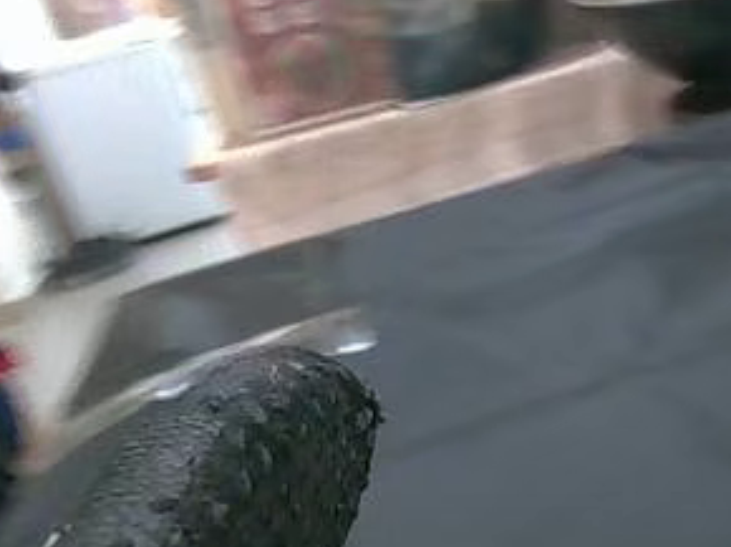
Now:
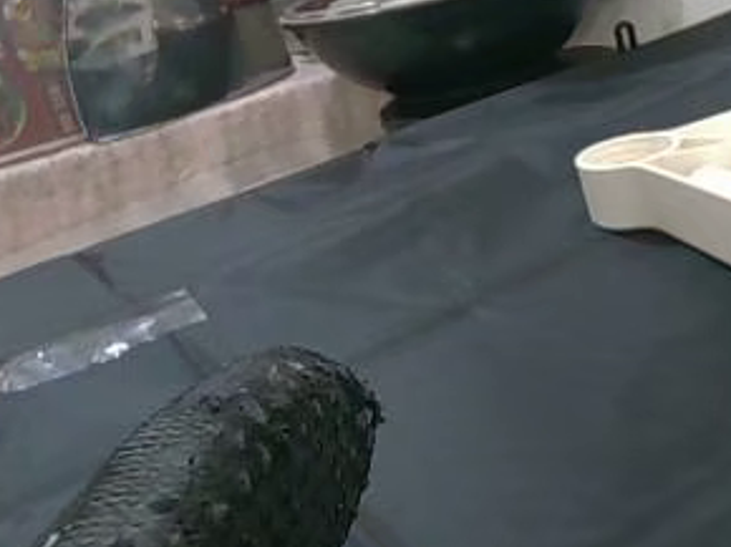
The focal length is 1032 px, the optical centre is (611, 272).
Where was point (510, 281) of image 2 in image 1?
[670, 362]
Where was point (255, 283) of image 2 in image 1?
[438, 308]
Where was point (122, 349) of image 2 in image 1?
hidden
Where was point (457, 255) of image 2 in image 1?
[633, 314]
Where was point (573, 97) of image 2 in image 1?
out of view
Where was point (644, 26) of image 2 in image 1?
out of view
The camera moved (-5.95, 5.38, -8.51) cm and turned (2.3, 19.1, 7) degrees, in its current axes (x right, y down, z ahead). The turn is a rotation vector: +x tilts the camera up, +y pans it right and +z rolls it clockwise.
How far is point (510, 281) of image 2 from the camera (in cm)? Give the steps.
In image 1: (670, 362)
Lens distortion: small
With the camera's turn undone = (670, 362) rotated by (-2.3, -19.1, -7) degrees = (333, 422)
Disparity in x = 333 - 510 = -177 px
Pixels from centre = 333 - 611 = -278 px
Depth = (focal length * move right - pixels from centre * move ahead) / disparity = (1032 * (-5.95) - (-278) * (-8.51)) / (-177) = (-6140.4 - 2365.78) / (-177) = -8506.18 / (-177) = 48.1 cm
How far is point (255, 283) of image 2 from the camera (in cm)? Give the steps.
In image 1: (438, 308)
Lens distortion: small
With the camera's turn undone = (438, 308) rotated by (-2.3, -19.1, -7) degrees = (57, 403)
Disparity in x = 57 - 255 = -198 px
Pixels from centre = 57 - 611 = -554 px
Depth = (focal length * move right - pixels from centre * move ahead) / disparity = (1032 * (-5.95) - (-554) * (-8.51)) / (-198) = (-6140.4 - 4714.54) / (-198) = -10854.94 / (-198) = 54.8 cm
